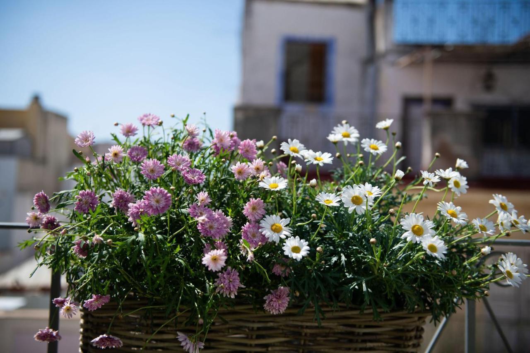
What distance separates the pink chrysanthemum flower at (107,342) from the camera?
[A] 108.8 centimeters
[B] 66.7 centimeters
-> A
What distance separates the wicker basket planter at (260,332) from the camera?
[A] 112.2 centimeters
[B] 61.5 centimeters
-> A
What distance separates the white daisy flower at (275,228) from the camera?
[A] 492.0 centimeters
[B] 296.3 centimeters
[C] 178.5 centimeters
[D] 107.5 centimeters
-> D
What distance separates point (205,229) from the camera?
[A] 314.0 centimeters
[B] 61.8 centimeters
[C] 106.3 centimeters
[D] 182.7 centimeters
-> C
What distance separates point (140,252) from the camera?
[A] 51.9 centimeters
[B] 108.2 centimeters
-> B
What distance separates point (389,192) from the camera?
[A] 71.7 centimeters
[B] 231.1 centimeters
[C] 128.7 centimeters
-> C
